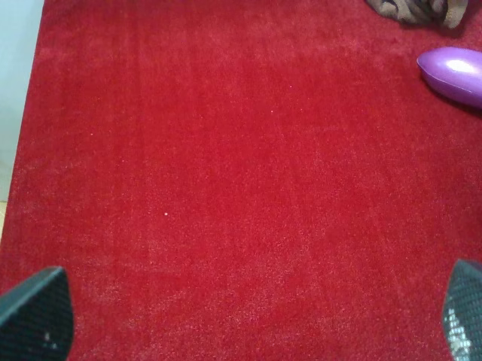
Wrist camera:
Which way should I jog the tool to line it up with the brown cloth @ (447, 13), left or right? Right.
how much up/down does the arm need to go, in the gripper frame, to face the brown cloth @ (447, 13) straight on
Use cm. Up 5.0 cm.
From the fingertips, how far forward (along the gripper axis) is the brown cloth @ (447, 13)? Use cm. 39.1 cm.
